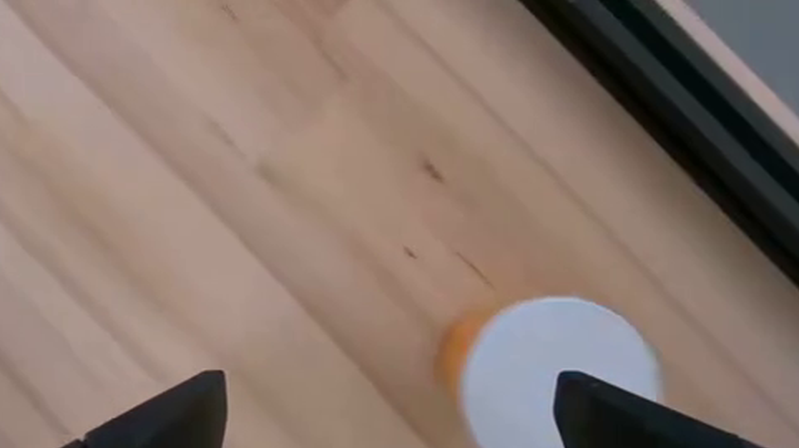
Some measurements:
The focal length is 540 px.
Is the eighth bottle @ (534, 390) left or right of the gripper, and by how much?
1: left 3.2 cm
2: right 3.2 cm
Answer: 2
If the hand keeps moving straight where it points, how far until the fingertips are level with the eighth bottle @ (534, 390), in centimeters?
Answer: 1.3 cm.
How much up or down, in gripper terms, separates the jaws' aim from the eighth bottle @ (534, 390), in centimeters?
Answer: Down 0.8 cm.
